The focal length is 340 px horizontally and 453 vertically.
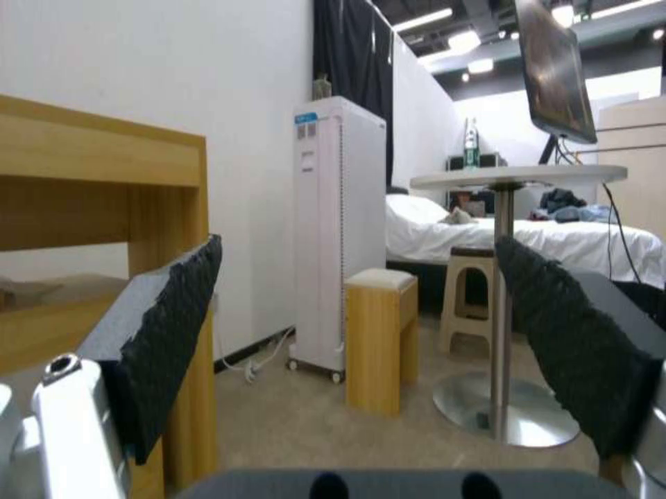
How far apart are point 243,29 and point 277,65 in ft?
0.94

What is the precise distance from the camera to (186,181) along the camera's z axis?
0.83 m

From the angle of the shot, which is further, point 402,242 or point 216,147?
point 402,242

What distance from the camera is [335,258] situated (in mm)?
1549

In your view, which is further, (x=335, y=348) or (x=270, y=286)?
(x=270, y=286)

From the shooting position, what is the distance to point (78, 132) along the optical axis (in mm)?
636

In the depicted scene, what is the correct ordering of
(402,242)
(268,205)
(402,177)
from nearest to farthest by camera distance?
(268,205)
(402,242)
(402,177)

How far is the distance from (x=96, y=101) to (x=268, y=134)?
0.92 m

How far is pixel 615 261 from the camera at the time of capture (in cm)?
188.6

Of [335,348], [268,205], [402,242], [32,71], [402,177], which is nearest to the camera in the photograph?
[32,71]

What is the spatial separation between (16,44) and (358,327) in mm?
1363

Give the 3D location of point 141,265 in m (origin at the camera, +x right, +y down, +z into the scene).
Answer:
(-0.593, 0.045, 1.014)

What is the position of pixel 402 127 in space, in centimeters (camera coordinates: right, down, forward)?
(74.9, -99.6, 374.8)

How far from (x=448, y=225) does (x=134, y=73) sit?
2.05m

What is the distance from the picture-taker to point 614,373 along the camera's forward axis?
0.07m

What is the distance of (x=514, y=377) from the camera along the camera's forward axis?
1.60 meters

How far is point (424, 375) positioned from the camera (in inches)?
66.14

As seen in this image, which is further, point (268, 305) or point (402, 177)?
point (402, 177)

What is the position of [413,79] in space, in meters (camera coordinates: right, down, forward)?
(0.938, -1.502, 4.023)

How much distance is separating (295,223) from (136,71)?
0.82 metres

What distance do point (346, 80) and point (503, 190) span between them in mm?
1801

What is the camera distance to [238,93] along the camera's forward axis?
1819 millimetres

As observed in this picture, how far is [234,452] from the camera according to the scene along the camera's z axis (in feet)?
3.77
